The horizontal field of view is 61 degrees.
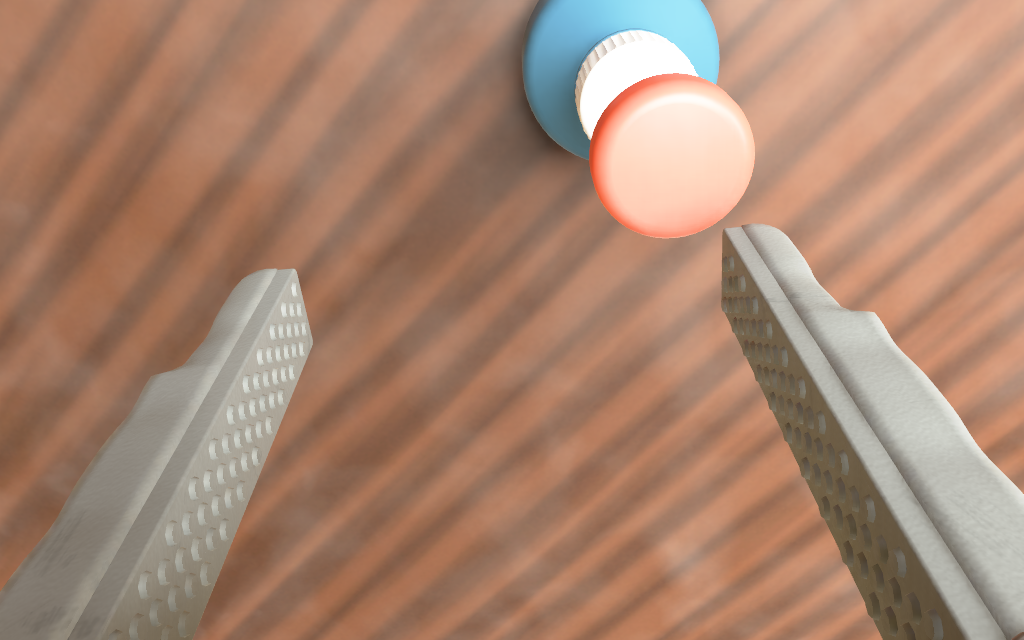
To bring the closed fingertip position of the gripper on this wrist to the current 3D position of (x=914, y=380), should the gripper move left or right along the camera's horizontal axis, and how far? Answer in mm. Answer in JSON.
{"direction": "right", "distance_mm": 51}

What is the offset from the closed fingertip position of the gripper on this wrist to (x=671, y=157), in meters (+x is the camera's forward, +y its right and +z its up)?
(0.009, 0.033, 0.027)

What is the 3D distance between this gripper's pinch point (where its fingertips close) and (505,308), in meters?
0.157

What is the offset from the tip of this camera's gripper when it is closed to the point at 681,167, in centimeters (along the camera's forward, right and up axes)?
(1.0, 3.5, 2.5)

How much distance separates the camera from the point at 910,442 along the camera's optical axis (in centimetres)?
9.9

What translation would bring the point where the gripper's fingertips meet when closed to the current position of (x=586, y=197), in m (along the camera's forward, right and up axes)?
(0.137, 0.026, 0.037)

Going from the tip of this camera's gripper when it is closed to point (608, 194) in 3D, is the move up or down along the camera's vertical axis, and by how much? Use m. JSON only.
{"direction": "up", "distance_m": 0.020}

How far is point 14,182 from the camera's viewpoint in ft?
0.989

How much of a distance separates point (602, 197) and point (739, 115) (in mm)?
32

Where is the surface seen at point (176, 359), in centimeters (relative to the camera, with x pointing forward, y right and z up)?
(33.5, -12.9, -1.5)

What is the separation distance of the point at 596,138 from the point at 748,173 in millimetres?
32

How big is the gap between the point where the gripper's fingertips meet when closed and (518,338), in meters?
0.163

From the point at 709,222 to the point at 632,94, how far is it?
3.2 centimetres

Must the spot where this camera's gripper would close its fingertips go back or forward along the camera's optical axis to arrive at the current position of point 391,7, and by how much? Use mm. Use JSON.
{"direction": "forward", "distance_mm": 107}

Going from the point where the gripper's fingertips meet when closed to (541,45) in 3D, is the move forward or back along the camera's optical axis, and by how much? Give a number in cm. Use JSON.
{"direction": "forward", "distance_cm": 8.6}

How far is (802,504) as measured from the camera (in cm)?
36.8

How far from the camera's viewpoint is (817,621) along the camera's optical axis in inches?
15.75

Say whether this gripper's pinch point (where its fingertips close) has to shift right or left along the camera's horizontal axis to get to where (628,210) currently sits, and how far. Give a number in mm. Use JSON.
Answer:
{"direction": "right", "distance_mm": 25}

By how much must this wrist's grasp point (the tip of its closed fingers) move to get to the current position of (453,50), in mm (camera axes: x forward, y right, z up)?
(113, -19, 81)

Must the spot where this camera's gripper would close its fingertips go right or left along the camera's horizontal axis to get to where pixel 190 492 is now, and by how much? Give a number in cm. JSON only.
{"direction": "left", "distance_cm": 4.0}
